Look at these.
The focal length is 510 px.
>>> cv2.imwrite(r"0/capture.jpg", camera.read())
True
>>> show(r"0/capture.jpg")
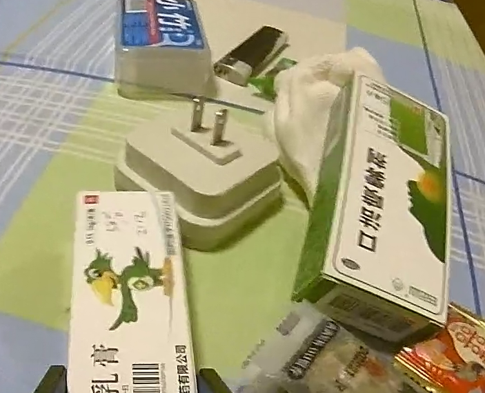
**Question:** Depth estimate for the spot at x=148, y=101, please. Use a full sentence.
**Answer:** The camera sees the spot at x=148, y=101 at a depth of 30.2 cm.

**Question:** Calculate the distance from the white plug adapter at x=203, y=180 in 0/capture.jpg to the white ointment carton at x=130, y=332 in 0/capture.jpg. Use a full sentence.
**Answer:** Going straight from the white plug adapter at x=203, y=180 in 0/capture.jpg to the white ointment carton at x=130, y=332 in 0/capture.jpg covers 9.0 cm.

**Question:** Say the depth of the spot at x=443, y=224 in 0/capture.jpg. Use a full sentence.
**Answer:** Relative to the camera, the spot at x=443, y=224 in 0/capture.jpg sits at a depth of 20.9 cm.

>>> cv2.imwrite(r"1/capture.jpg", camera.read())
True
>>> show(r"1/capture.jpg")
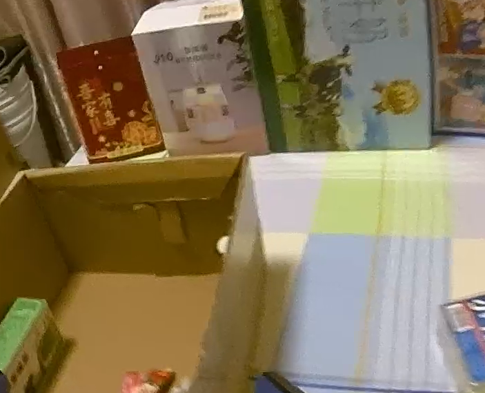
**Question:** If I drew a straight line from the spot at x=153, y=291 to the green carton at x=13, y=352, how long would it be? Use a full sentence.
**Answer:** The spot at x=153, y=291 and the green carton at x=13, y=352 are 15.6 cm apart.

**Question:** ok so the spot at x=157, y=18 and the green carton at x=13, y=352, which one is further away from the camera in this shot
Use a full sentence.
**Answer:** Between the spot at x=157, y=18 and the green carton at x=13, y=352, the object deeper in the scene is the spot at x=157, y=18.

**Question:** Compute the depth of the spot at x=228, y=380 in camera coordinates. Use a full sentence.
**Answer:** By my estimate, the spot at x=228, y=380 is 30.8 cm from the camera.

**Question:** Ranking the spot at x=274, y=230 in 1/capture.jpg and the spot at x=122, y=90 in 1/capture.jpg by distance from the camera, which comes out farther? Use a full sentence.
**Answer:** Comparing the spot at x=274, y=230 in 1/capture.jpg with the spot at x=122, y=90 in 1/capture.jpg, the object at greater depth is the spot at x=122, y=90 in 1/capture.jpg.

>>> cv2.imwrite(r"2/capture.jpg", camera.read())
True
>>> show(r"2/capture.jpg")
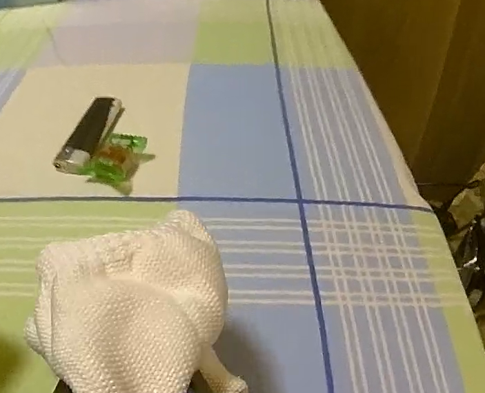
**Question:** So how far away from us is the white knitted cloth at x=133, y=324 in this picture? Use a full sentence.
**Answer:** Relative to the camera, the white knitted cloth at x=133, y=324 sits at a depth of 12.4 cm.

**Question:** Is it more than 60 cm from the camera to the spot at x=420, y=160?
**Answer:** yes

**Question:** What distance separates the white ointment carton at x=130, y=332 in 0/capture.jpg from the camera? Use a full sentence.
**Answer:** The camera sees the white ointment carton at x=130, y=332 in 0/capture.jpg at a depth of 14.0 cm.

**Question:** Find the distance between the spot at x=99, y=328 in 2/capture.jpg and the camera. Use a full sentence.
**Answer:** Along the camera's viewing axis, the spot at x=99, y=328 in 2/capture.jpg is 11.9 cm out.

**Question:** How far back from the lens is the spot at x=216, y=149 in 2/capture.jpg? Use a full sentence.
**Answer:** The distance from the camera to the spot at x=216, y=149 in 2/capture.jpg is 35.7 cm.

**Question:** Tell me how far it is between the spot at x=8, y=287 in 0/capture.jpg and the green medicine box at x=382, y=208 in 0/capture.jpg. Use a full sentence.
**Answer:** From the spot at x=8, y=287 in 0/capture.jpg to the green medicine box at x=382, y=208 in 0/capture.jpg it is 15.2 cm.

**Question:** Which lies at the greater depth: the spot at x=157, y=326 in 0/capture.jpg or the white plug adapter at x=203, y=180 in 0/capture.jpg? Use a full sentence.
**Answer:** Comparing the spot at x=157, y=326 in 0/capture.jpg with the white plug adapter at x=203, y=180 in 0/capture.jpg, the object at greater depth is the white plug adapter at x=203, y=180 in 0/capture.jpg.

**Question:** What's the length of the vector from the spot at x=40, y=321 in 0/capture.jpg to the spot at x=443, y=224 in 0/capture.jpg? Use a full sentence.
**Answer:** The straight-line distance between the spot at x=40, y=321 in 0/capture.jpg and the spot at x=443, y=224 in 0/capture.jpg is 16.9 cm.

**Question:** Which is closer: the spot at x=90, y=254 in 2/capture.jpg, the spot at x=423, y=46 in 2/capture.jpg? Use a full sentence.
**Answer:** Between the spot at x=90, y=254 in 2/capture.jpg and the spot at x=423, y=46 in 2/capture.jpg, the one closer to the camera is the spot at x=90, y=254 in 2/capture.jpg.

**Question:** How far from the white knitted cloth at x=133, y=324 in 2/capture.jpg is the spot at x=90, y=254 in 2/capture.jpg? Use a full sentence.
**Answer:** Going straight from the spot at x=90, y=254 in 2/capture.jpg to the white knitted cloth at x=133, y=324 in 2/capture.jpg covers 2.6 cm.

